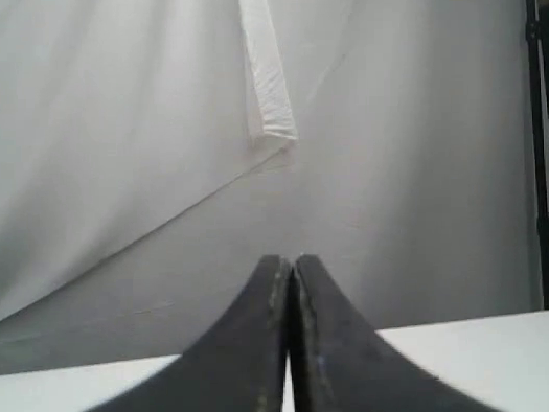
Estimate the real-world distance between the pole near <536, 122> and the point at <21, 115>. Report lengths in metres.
1.094 metres
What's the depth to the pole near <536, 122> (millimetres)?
1115 millimetres
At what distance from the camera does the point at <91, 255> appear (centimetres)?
114.5 centimetres
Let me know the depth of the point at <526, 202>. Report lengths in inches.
45.8 inches
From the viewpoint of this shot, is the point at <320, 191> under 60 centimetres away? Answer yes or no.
no
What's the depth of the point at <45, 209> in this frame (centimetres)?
111.9 centimetres
